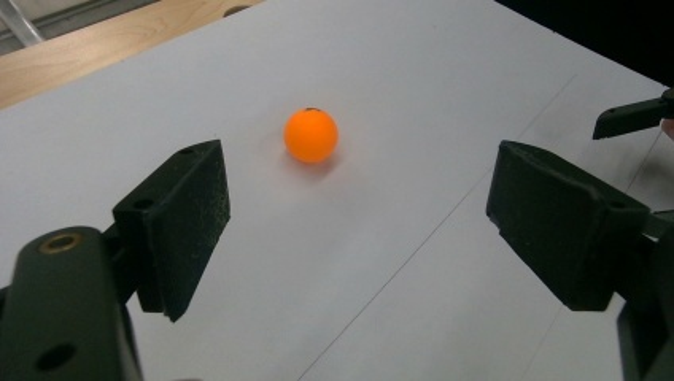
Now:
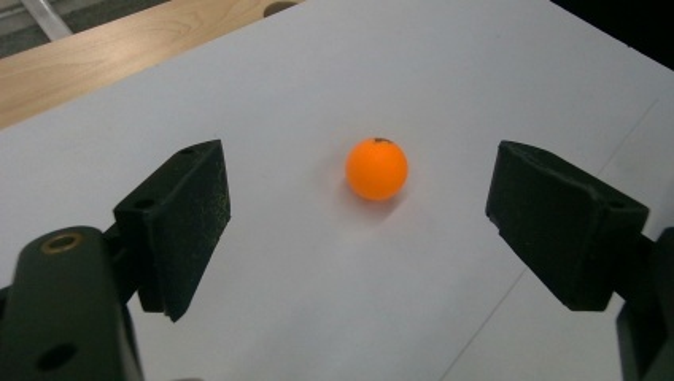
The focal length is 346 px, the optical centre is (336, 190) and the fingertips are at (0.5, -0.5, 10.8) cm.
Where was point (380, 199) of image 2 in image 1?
[316, 161]
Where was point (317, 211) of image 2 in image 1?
[262, 176]
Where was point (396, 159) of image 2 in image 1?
[327, 125]
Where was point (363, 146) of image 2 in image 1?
[298, 116]
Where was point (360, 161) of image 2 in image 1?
[296, 128]
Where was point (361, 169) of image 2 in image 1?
[298, 135]
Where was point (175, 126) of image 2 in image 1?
[137, 110]
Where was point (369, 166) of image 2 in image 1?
[305, 132]
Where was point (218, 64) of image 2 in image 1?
[178, 57]
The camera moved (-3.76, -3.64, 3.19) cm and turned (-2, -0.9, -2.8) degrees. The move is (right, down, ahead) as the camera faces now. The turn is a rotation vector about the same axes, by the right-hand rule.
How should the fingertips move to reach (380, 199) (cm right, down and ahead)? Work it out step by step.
In image 1: (316, 161)
Lens distortion: small
Without the rotation = (316, 161) rotated by (2, 0.9, 2.8) degrees = (323, 148)
Disparity in x = 323 - 380 = -57 px
Pixels from centre = 323 - 336 = -13 px
Depth = (focal length * move right - pixels from centre * move ahead) / disparity = (346 * (-3.76) - (-13) * 3.19) / (-57) = (-1300.96 - (-41.47)) / (-57) = -1259.49 / (-57) = 22.1 cm
Right of the camera = (x - centre x) * depth / focal length = (380 - 336) * 22.1 / 346 = 2.8 cm
Down from the camera = (y - centre y) * depth / focal length = (199 - 190) * 22.1 / 346 = 0.6 cm
From the fingertips = (right, down, depth) - fingertips = (2.8, 0.6, 22.1) - (0.5, -0.5, 10.8) = (2.3, 1.1, 11.3) cm
Between the fingers? no
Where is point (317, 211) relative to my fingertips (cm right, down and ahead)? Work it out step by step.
In image 1: (262, 176)
Lens distortion: small
Without the rotation = (262, 176) rotated by (2, 0.9, 2.8) degrees = (269, 160)
Disparity in y = 160 - 211 = -51 px
Pixels from centre = 160 - 190 = -30 px
Depth = (focal length * move down - pixels from centre * move ahead) / disparity = (346 * (-3.64) - (-30) * 3.19) / (-51) = (-1259.44 - (-95.7)) / (-51) = -1163.74 / (-51) = 22.8 cm
Right of the camera = (x - centre x) * depth / focal length = (317 - 336) * 22.8 / 346 = -1.3 cm
Down from the camera = (y - centre y) * depth / focal length = (211 - 190) * 22.8 / 346 = 1.4 cm
From the fingertips = (right, down, depth) - fingertips = (-1.3, 1.4, 22.8) - (0.5, -0.5, 10.8) = (-1.8, 1.9, 12.0) cm
Between the fingers? no
